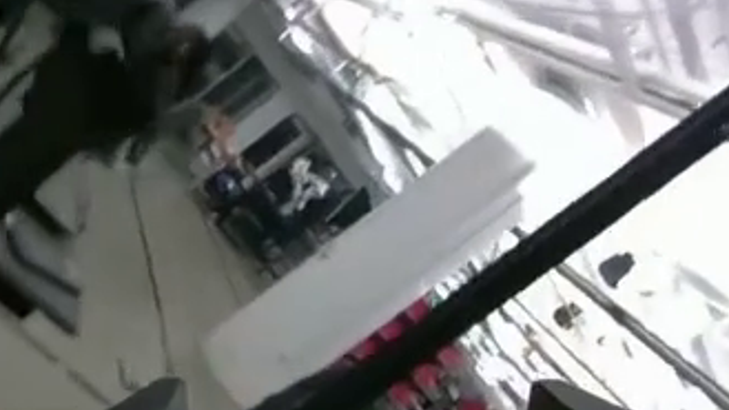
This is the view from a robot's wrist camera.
Prompt: Pixel (72, 391) and pixel (344, 324): which is further from the camera?
a. pixel (344, 324)
b. pixel (72, 391)
Response: a.

Prompt: the depth at pixel (446, 258)?
a. 11.3 metres
b. 18.5 metres
c. 4.2 metres
d. 6.9 metres
Response: c.

Prompt: Which is the far one, pixel (488, 169) or pixel (74, 242)?
a. pixel (74, 242)
b. pixel (488, 169)
Response: b.

Prompt: What's the depth of pixel (340, 333) in this frame?
a. 4.2 metres
b. 6.5 metres
Response: a.

Prompt: Find the distance between pixel (530, 58) and the camera.
a. 1.9 metres
b. 7.5 metres
c. 4.7 metres
d. 3.0 metres
Response: c.

